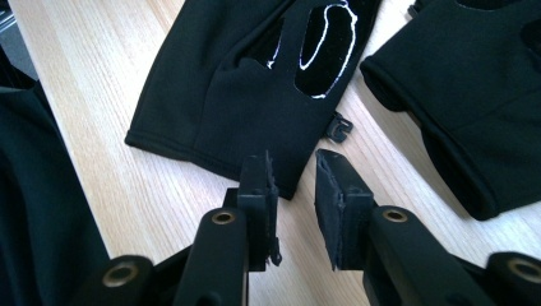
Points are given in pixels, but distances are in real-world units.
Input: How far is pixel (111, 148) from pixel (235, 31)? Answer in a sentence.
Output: Going straight from pixel (111, 148) to pixel (235, 31) covers 0.091m.
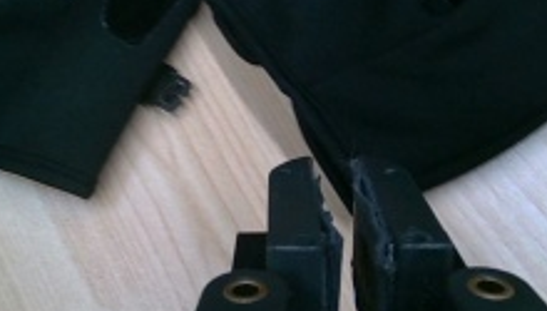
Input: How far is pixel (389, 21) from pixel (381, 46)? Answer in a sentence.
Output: Going straight from pixel (389, 21) to pixel (381, 46) covers 0.008m.
